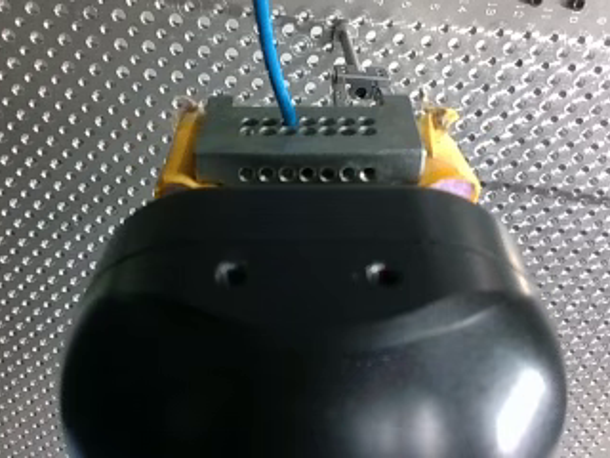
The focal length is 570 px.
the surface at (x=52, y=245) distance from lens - 0.505 meters
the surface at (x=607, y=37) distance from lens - 0.418 meters
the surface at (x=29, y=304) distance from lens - 0.542 meters
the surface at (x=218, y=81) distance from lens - 0.431 meters
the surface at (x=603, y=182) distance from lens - 0.478 meters
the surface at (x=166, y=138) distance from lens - 0.457 meters
